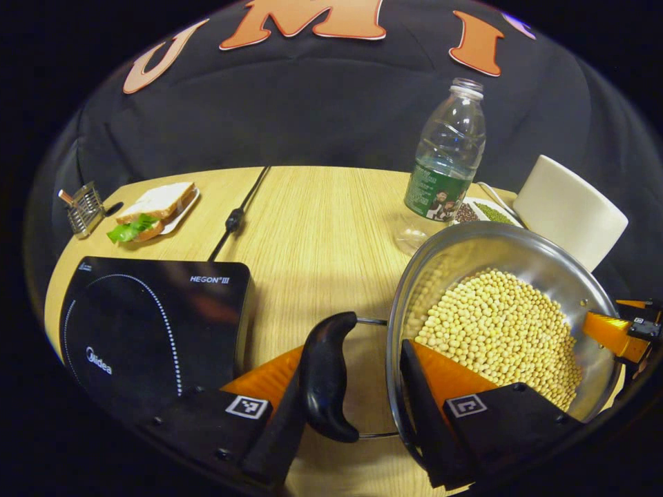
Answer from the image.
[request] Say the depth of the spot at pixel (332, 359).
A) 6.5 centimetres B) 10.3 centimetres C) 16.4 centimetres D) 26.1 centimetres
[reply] B) 10.3 centimetres
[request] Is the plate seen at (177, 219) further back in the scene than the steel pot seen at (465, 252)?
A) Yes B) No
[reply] A) Yes
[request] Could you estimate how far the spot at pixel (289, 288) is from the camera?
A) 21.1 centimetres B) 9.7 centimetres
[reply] A) 21.1 centimetres
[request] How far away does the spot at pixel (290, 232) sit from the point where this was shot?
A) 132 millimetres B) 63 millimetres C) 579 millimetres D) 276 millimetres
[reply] D) 276 millimetres
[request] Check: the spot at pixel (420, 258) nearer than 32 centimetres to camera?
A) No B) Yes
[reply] B) Yes
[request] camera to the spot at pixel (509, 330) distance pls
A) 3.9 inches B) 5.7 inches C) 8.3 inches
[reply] B) 5.7 inches
